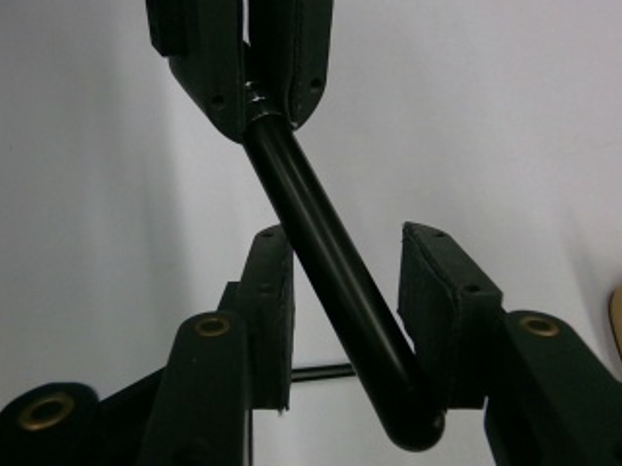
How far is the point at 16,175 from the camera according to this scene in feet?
0.55

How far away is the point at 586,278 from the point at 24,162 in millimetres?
300

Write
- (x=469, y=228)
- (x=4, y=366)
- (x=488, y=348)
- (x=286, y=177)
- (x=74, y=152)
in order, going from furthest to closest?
(x=469, y=228) > (x=74, y=152) > (x=4, y=366) > (x=286, y=177) > (x=488, y=348)

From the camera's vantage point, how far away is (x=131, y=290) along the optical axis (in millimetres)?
169

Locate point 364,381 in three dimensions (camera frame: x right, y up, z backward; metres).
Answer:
(0.011, -0.029, -0.083)

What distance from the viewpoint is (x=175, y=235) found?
7.14 inches

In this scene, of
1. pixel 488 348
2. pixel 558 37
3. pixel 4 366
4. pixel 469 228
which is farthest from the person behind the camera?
pixel 558 37

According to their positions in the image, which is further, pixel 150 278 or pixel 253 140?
pixel 150 278

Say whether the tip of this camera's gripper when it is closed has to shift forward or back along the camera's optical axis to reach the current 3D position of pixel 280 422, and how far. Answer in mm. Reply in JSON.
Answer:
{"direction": "forward", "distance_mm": 60}

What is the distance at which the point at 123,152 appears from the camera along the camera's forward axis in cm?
18.5

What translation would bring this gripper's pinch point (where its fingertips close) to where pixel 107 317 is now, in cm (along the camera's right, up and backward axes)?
(-8.8, -2.6, -5.1)

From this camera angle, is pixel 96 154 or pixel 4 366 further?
pixel 96 154

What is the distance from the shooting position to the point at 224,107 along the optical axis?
0.09 meters

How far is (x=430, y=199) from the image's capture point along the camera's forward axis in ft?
0.76

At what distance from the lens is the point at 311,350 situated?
186 millimetres

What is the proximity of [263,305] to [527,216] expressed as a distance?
230mm

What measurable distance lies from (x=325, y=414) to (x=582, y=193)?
0.727 ft

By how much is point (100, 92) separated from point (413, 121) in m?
0.16

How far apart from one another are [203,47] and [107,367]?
0.424 ft

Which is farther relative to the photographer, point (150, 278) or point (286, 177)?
point (150, 278)

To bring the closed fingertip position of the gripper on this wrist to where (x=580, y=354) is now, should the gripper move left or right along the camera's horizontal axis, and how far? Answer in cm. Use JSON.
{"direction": "right", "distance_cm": 2.9}

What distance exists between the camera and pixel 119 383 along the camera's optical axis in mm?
158

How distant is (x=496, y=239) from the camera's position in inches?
9.42

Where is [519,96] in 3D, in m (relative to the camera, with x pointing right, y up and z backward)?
(0.141, 0.093, -0.284)

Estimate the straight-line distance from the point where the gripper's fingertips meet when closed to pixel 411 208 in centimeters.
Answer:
12.4

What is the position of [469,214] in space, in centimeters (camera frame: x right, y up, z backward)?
(9.0, 1.0, -23.8)

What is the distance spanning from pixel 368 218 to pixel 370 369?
0.457 ft
